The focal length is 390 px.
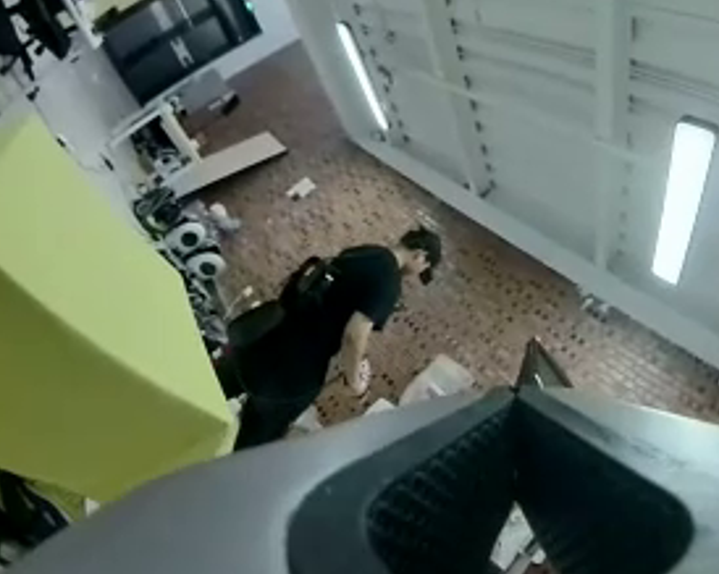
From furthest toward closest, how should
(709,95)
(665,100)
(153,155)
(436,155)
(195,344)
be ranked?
(153,155), (436,155), (665,100), (709,95), (195,344)

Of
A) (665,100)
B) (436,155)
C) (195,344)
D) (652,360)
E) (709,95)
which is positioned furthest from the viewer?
(436,155)

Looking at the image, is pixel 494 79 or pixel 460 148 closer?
pixel 494 79

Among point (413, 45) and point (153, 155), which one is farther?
point (153, 155)

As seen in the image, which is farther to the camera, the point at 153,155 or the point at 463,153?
the point at 153,155

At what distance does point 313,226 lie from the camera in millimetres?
4568

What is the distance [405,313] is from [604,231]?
5.825ft

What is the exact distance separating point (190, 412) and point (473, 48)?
2.841 metres

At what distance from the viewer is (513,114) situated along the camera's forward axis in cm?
269.3

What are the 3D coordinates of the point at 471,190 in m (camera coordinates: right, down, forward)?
(1.109, -0.980, 3.894)

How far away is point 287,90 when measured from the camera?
6.961 meters

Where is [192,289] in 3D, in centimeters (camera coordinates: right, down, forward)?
(-150.1, 5.7, 378.2)

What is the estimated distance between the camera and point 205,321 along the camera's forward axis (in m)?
3.566

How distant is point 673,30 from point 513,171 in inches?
82.95

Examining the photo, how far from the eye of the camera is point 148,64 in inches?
302.25

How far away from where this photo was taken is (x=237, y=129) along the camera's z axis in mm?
6683

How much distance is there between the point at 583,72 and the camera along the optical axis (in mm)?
1824

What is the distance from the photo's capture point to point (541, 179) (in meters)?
2.991

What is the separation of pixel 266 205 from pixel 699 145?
4.747m

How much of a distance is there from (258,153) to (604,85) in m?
5.031

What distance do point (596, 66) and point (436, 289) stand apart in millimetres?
2272

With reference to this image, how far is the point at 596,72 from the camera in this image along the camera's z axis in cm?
158.4

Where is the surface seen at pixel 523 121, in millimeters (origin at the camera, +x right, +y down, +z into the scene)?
(1195, -1242, 2648)
